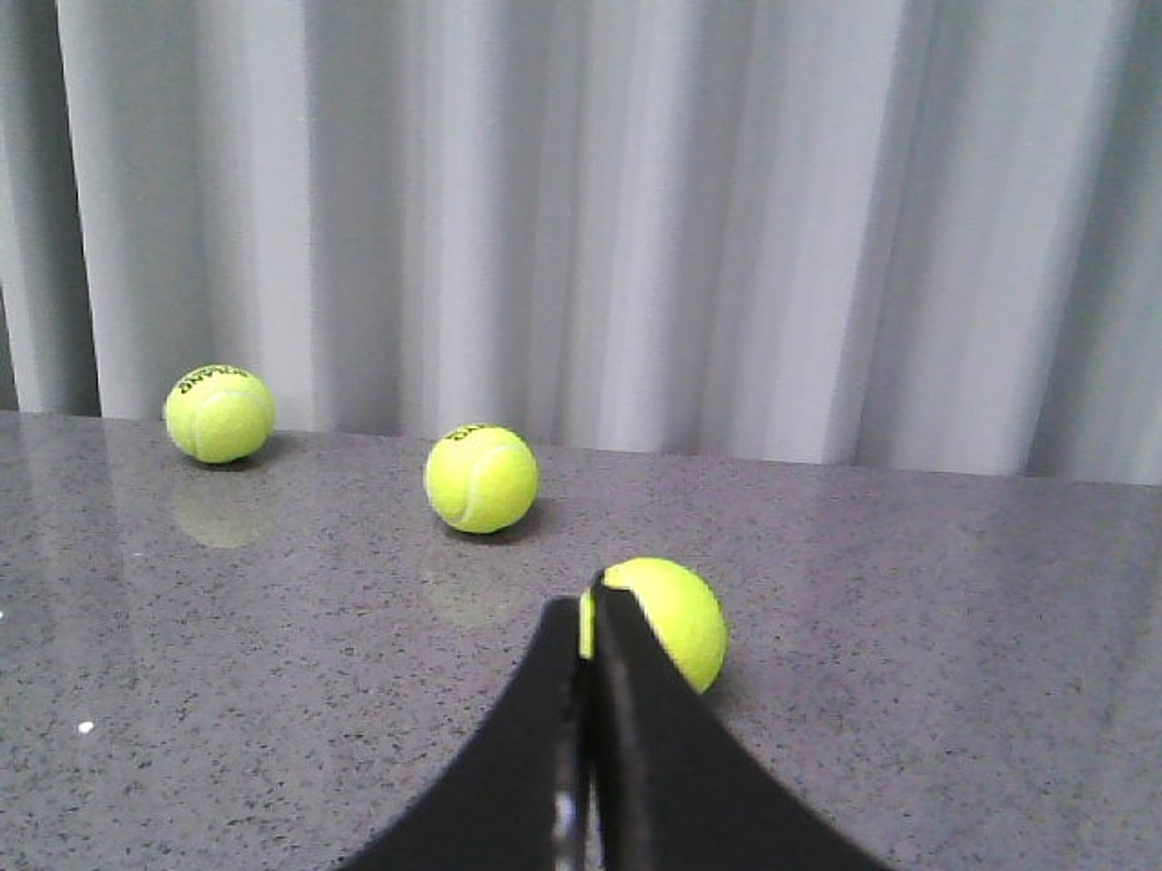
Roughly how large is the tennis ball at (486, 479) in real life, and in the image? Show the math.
Real size ≈ 6.7 cm
Endpoints: (425, 479), (538, 479)
Apparent size = 538 − 425 = 113 px
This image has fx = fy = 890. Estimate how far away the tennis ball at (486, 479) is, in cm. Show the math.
Distance from the camera = focal length × real size ÷ apparent size = 890 × 6.7 ÷ 113 = 52.8 cm
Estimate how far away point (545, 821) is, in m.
0.067
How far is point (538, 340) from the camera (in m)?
0.695
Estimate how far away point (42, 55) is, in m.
0.619
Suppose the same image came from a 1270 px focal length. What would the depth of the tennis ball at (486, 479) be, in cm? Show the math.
Distance from the camera = focal length × real size ÷ apparent size = 1270 × 6.7 ÷ 113 = 75.3 cm
